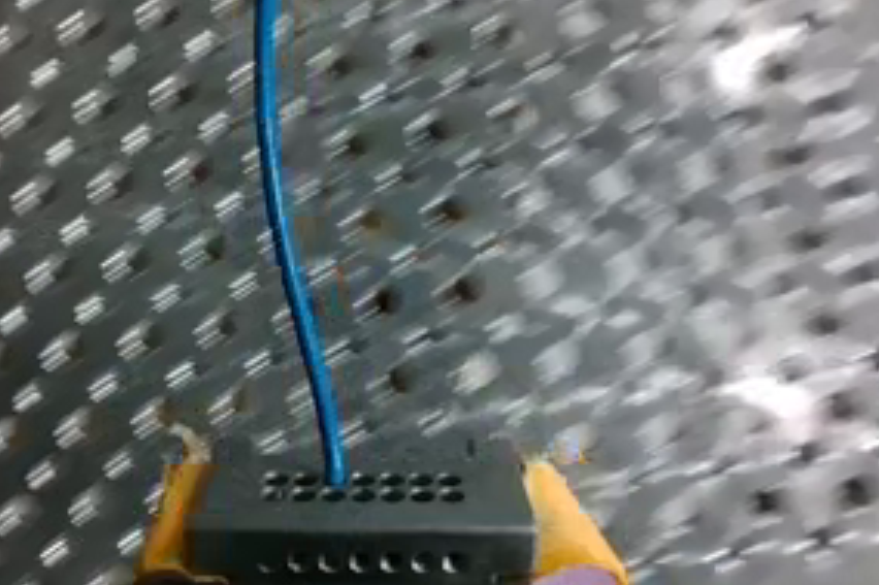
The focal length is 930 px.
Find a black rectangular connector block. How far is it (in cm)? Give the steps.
Pixel: (428, 521)
Edges: (202, 507), (527, 507)
Size in the image = 527 - 202 = 325 px
Real size ~ 4.0 cm
Depth = focal length * real size / size in the image = 930 * 4.0 / 325 = 11.4 cm
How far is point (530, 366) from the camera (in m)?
0.221
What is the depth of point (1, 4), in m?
0.234
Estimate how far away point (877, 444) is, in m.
0.212
